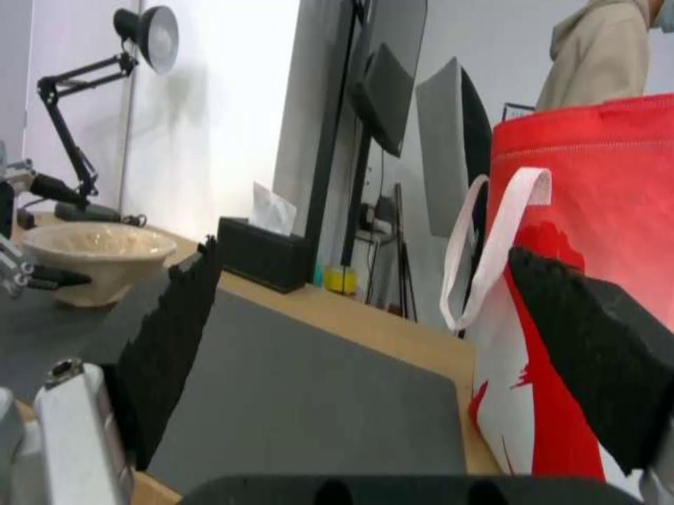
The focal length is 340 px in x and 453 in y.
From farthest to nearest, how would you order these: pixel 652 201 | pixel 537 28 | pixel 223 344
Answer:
pixel 537 28
pixel 223 344
pixel 652 201

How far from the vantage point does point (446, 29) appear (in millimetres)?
3020

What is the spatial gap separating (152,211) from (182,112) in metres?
0.277

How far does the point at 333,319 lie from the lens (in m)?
0.731

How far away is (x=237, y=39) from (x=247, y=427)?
3.018 feet

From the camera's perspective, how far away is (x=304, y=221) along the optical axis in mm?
1282

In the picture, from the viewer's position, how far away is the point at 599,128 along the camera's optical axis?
0.245 m

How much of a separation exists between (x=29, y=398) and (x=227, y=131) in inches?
32.40

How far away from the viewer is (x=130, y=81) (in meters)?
1.164

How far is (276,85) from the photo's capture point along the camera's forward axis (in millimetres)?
990

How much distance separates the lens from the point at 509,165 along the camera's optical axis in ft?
0.997

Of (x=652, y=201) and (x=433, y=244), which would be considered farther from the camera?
(x=433, y=244)

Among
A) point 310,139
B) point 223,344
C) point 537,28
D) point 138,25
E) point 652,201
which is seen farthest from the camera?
point 537,28

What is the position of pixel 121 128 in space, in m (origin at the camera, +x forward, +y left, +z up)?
(1.186, 0.740, 0.324)

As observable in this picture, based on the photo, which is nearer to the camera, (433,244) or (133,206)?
(133,206)

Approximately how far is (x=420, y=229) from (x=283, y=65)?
241.3 cm

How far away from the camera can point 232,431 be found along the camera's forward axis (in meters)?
0.361

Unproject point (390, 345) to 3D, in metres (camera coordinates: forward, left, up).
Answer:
(0.690, -0.109, -0.138)

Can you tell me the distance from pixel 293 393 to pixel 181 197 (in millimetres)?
868

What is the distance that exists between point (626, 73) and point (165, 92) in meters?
1.386

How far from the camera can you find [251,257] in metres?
0.835

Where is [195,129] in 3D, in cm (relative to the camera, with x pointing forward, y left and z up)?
(109.8, 44.9, 29.7)

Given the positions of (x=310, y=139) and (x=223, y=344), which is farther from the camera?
(x=310, y=139)
